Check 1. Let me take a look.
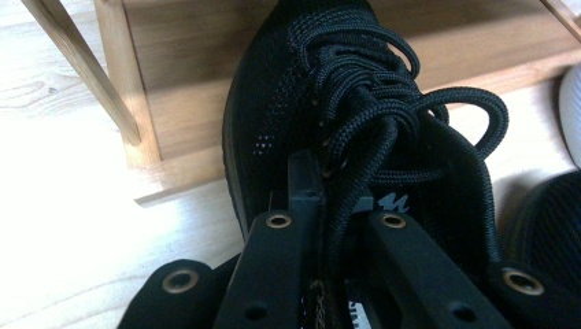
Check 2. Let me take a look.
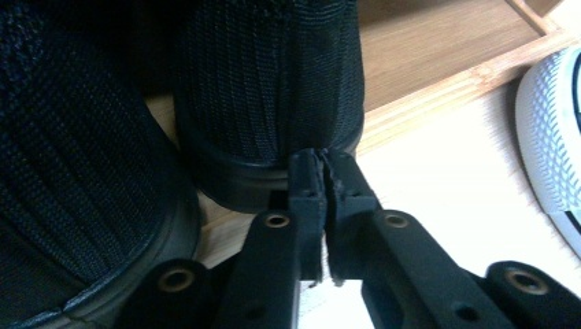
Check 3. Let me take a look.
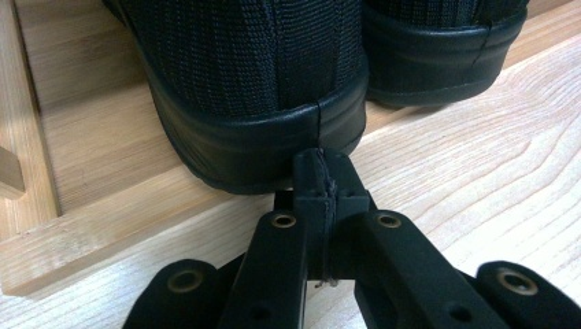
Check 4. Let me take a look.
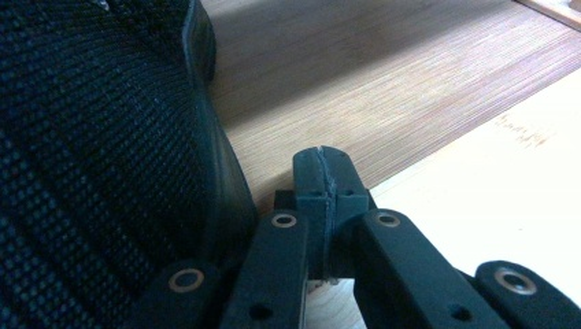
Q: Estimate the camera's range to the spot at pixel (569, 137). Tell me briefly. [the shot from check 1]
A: Approximately 25.3 cm.
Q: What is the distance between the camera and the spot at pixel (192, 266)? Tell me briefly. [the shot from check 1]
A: That's 6.2 cm.
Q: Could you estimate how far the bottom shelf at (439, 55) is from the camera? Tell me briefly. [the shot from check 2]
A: 21.0 cm, roughly.
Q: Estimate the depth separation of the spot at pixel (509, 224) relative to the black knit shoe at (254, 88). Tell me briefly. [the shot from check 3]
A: The spot at pixel (509, 224) is farther by 5.3 cm.
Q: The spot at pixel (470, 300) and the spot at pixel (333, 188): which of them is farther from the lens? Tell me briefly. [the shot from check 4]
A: I think the spot at pixel (333, 188).
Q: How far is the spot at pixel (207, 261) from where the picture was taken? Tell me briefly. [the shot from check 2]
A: Around 13.8 cm.
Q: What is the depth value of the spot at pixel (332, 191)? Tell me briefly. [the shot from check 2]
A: I'd estimate 8.4 cm.
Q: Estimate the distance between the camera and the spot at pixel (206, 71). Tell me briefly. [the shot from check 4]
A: Around 14.8 cm.
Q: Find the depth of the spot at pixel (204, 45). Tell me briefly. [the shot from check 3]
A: 7.7 cm.
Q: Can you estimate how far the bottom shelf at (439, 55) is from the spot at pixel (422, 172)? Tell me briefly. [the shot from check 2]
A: It comes to 9.3 cm.
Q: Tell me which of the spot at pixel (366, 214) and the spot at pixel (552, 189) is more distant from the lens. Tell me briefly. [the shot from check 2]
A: The spot at pixel (552, 189) lies farther out.
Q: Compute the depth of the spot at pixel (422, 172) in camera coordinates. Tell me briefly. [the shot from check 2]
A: Depth: 17.6 cm.
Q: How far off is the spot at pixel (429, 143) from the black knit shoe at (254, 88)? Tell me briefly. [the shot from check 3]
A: Looks like 10.8 cm.
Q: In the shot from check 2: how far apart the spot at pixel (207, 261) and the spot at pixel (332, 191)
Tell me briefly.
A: Around 8.3 cm.
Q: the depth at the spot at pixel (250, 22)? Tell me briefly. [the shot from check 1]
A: 25.6 cm from the camera.
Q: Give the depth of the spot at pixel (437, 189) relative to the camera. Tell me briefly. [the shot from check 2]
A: Around 17.2 cm.
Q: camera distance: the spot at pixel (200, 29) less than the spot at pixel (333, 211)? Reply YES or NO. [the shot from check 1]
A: NO
